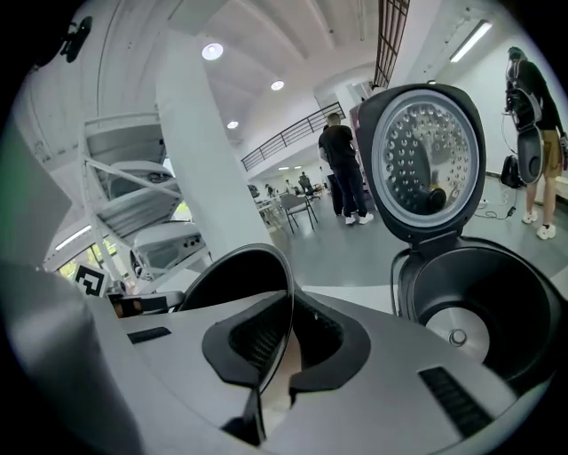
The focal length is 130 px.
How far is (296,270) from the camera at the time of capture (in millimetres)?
1614

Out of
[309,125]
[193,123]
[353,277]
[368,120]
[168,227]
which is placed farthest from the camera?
[309,125]

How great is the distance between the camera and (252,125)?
532.3cm

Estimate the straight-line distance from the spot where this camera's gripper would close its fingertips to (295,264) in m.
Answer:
1.71

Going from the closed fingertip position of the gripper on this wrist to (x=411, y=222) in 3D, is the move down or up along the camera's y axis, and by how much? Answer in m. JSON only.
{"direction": "up", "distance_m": 0.059}

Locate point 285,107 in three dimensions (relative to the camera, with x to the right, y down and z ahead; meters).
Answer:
(-0.225, -5.052, 4.591)

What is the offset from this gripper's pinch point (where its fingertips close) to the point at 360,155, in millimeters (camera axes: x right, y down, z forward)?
(106, -153, 58)

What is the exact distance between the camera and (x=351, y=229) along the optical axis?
1.94m

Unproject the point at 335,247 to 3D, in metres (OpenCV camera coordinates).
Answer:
(0.604, 0.290, 1.719)

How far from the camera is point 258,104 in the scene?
4652mm

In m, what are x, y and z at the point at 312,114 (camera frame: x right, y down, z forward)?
(0.901, -4.526, 4.466)

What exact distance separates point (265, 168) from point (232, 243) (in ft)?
21.11

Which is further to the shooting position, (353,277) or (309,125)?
(309,125)

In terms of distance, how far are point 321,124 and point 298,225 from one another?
4.52 meters

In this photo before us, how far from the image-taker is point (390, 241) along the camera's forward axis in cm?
132.6

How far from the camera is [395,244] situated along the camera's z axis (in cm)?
124.4

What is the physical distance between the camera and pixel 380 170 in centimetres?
17.2

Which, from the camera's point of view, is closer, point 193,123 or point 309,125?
point 193,123

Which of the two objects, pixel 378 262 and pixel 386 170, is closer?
pixel 386 170

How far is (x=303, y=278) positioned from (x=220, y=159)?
4.453 feet

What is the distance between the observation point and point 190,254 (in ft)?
2.05

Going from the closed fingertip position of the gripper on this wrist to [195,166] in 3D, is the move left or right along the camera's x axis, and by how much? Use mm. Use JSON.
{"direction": "left", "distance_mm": 388}

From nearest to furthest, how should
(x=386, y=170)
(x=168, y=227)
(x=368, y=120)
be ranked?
(x=368, y=120) < (x=386, y=170) < (x=168, y=227)

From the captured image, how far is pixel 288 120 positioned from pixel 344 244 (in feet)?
19.14

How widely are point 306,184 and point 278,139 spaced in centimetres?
269.7

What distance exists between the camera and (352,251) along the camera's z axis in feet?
4.92

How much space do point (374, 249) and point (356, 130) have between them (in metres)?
1.52
